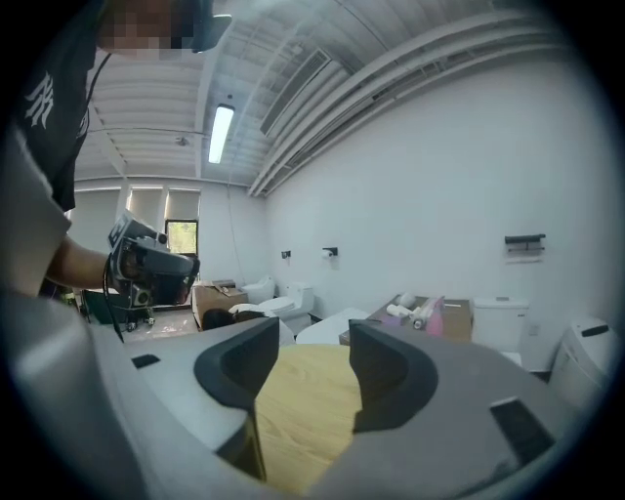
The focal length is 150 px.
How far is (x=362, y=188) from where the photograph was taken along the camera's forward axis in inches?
53.92

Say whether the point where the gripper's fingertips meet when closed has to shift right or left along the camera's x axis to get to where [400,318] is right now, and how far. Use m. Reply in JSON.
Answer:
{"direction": "right", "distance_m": 0.475}

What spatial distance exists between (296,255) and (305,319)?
988 millimetres

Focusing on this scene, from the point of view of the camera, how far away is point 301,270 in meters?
2.238

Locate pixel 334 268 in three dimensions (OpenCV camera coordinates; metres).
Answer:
(0.200, 0.231, 1.709)

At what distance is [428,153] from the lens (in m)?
0.864

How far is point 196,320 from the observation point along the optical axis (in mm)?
1574

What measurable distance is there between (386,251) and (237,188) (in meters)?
3.244

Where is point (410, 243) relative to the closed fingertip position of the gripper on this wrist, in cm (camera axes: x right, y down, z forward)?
(74.5, -9.0, 95.1)

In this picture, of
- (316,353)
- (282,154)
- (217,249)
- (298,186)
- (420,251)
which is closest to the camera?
(316,353)

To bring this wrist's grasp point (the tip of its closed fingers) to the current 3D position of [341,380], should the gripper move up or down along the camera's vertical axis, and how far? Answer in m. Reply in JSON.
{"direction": "down", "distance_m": 0.289}

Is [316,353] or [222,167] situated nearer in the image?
[316,353]

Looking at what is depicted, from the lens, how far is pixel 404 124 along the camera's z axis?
3.128 feet

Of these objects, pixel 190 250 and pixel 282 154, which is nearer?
pixel 282 154

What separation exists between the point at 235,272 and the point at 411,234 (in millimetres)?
3140

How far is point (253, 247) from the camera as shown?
312.9 centimetres

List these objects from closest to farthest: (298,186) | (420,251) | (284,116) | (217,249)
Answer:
(420,251)
(284,116)
(298,186)
(217,249)

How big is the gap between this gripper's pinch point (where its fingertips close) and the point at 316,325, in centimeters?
110.8

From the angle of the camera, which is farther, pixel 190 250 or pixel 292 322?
pixel 190 250

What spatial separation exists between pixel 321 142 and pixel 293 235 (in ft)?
4.739

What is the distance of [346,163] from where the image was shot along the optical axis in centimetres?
149.6

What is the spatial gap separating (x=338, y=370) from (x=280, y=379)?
15.9 centimetres

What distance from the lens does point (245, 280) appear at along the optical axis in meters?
2.988

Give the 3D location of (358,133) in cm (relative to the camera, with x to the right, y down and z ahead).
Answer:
(44.8, -124.3, 132.8)

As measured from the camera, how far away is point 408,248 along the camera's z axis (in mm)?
1071

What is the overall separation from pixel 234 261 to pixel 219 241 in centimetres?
52.1

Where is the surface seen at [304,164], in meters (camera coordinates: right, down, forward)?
(-0.202, -1.292, 2.094)
